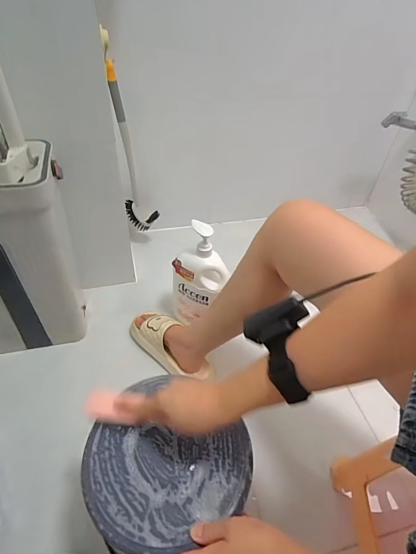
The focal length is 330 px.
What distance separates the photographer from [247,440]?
1.488ft

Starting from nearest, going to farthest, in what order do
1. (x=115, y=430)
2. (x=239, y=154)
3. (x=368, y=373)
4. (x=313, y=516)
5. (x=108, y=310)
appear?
1. (x=368, y=373)
2. (x=115, y=430)
3. (x=313, y=516)
4. (x=108, y=310)
5. (x=239, y=154)

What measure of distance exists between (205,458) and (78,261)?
2.209 ft

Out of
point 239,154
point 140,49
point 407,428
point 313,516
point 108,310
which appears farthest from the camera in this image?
point 239,154

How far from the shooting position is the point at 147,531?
1.244ft

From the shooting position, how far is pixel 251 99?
100.1 cm

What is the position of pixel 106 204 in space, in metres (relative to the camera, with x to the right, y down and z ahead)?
(-0.284, -0.202, 0.925)

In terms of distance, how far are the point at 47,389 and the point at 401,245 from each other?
4.045 ft

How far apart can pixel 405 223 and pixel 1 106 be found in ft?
4.472

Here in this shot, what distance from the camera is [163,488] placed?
1.345 feet

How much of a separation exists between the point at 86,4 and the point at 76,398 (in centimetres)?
91.3

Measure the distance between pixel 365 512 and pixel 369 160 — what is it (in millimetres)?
1138

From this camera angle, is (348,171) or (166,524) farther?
(348,171)

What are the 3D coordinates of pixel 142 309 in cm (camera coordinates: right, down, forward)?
(-20.2, 10.0, 102.1)

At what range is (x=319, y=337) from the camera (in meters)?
0.300

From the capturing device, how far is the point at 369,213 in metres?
1.370

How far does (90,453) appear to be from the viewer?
430mm

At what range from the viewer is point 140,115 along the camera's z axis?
88.3 centimetres

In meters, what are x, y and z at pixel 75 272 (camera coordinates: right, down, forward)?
(-0.371, -0.011, 0.930)

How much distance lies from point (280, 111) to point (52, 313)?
2.885ft

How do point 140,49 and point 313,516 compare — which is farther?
point 313,516

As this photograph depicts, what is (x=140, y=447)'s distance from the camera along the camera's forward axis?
0.439 metres

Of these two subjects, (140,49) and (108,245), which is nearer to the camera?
(140,49)
